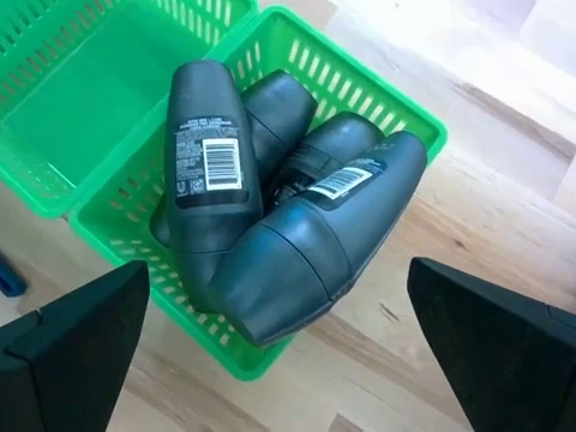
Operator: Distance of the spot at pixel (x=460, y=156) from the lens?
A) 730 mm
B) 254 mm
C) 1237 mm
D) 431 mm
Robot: B) 254 mm
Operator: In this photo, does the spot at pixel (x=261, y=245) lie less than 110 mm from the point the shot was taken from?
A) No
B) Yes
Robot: A) No
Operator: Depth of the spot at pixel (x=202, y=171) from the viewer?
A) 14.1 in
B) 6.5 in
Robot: B) 6.5 in
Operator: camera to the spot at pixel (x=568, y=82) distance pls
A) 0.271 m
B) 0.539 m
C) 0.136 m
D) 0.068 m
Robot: A) 0.271 m
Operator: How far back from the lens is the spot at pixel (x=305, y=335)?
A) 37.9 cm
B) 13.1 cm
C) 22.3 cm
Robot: C) 22.3 cm
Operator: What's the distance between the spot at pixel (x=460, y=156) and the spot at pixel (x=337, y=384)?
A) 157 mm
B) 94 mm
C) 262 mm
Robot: A) 157 mm
